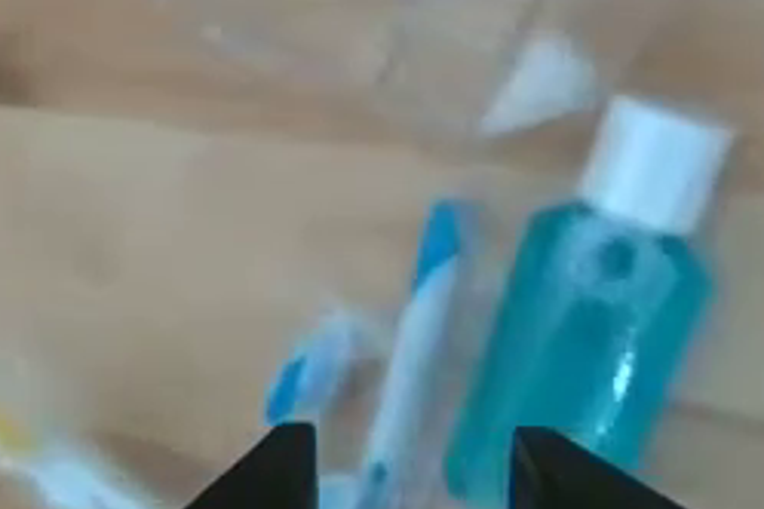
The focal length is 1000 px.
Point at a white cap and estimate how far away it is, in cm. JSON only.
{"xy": [664, 148], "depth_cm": 18.0}
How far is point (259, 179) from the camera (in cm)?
23.7
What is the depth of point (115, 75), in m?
0.25
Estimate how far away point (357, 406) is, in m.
0.23
